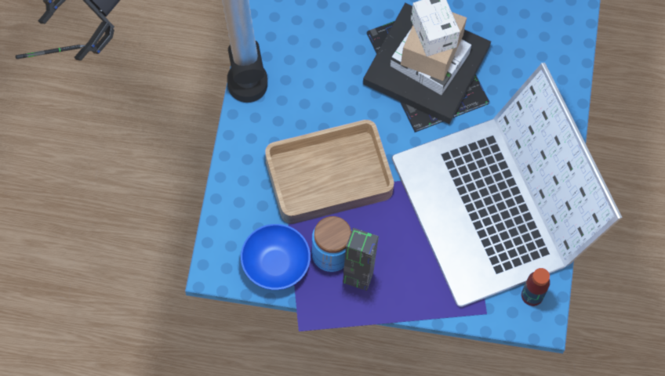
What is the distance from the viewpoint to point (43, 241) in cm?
388.5

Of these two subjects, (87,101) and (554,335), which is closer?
(554,335)

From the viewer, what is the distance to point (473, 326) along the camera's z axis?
288.6 centimetres

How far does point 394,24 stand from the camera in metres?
3.075

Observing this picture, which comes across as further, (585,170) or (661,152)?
(661,152)

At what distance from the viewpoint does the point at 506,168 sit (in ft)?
9.816

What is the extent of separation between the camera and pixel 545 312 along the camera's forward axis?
9.512 feet

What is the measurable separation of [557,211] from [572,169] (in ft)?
0.333

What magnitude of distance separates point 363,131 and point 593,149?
46.10 inches

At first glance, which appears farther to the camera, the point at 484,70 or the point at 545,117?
the point at 484,70

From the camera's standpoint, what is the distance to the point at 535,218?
2955 mm

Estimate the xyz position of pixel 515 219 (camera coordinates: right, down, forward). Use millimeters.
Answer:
(348, 60, 2952)

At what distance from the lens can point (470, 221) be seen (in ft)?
9.678

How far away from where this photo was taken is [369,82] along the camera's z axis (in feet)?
9.948

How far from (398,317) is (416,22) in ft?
1.815

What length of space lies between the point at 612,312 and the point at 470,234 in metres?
1.031

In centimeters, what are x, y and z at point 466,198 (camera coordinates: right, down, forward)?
(25.7, 2.0, 296.6)

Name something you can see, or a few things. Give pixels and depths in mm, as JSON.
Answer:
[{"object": "bowl", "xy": [275, 256], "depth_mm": 2923}, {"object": "box", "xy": [360, 258], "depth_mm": 2757}]
